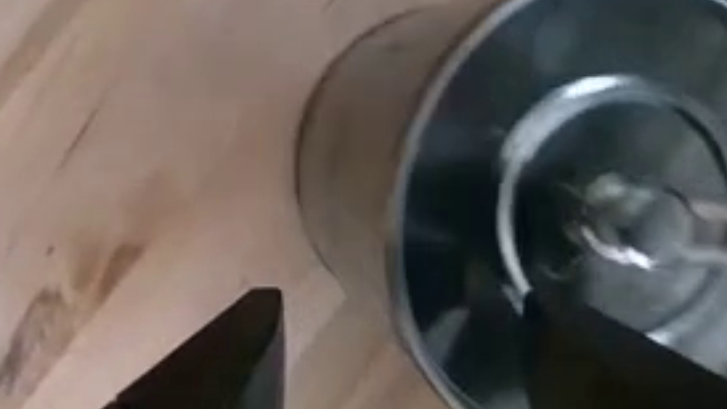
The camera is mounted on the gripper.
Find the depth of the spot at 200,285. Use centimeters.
Looking through the camera, the spot at 200,285 is about 20.2cm away.

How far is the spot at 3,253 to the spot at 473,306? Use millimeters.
distance from the spot at 3,253 to the spot at 473,306 is roughly 119mm

